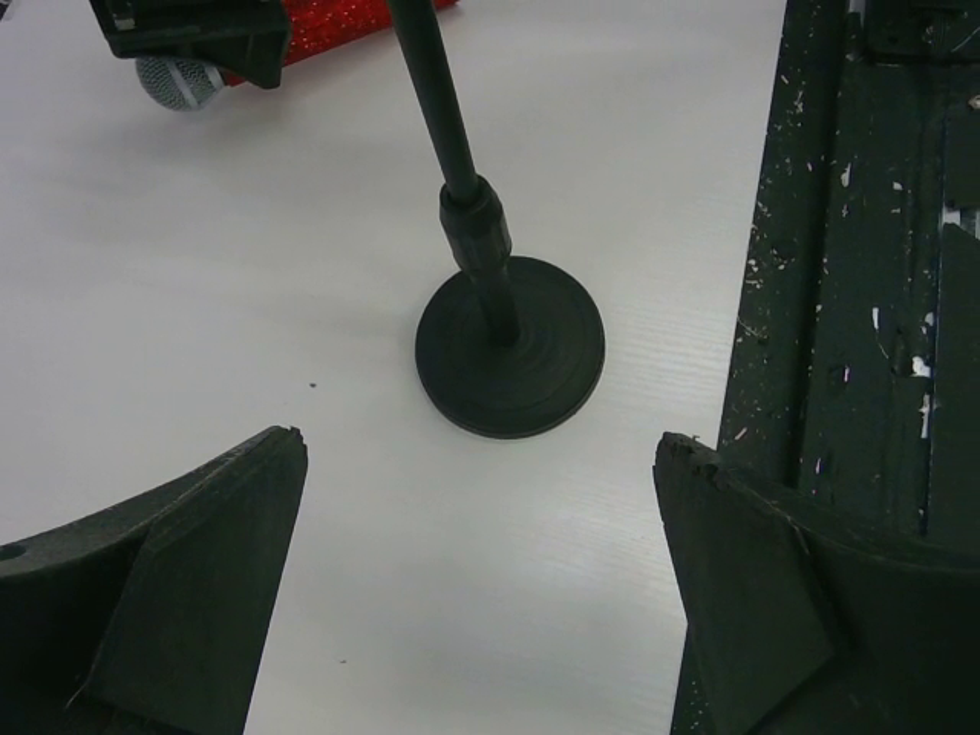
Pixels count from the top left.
TCP lateral offset to the stand @ (512, 340) (cm; positive means right) = 1.6
the red glitter microphone distance from fingertips (cm) = 38.4
the stand @ (512, 340) forward separation from the gripper tips along the gripper's axis (cm) = 14.5
